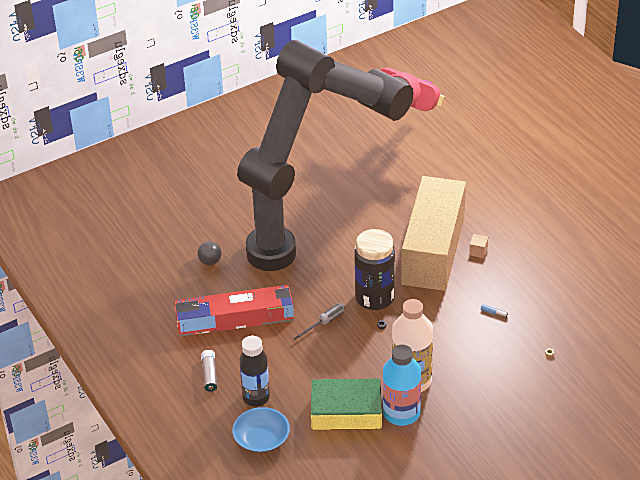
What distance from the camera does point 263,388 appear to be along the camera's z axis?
2.596m

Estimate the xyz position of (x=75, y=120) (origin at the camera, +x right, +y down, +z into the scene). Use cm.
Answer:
(-43.0, -21.0, 302.0)

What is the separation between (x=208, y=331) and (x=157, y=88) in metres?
0.554

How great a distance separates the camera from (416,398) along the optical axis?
8.380 feet

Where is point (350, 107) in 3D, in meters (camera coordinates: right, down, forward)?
(0.056, -0.242, 3.134)

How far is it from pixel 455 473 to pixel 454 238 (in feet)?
1.476

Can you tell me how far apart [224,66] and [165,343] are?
0.637m

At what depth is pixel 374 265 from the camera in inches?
105.60

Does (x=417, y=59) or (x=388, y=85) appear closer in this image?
(x=388, y=85)

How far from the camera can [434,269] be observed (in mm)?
2757

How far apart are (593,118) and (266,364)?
34.38 inches

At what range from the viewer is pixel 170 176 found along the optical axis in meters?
3.009

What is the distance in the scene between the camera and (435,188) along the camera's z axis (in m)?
2.845

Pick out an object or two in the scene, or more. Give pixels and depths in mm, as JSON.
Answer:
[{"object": "sponge", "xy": [346, 403], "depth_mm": 2565}, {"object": "cube", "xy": [478, 246], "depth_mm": 2825}]

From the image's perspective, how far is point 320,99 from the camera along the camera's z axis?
3153mm

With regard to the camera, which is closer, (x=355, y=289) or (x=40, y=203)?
(x=355, y=289)

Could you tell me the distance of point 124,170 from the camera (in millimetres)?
3024

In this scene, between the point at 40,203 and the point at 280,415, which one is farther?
the point at 40,203
